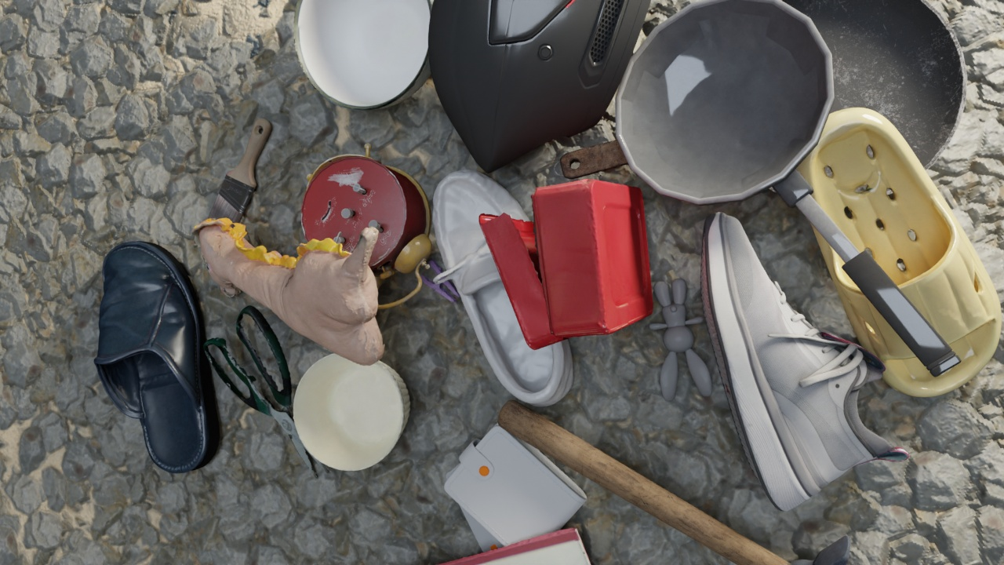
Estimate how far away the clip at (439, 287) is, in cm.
73.4
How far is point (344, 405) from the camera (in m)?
0.692
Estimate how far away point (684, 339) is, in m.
0.654
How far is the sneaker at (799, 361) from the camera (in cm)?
61.9
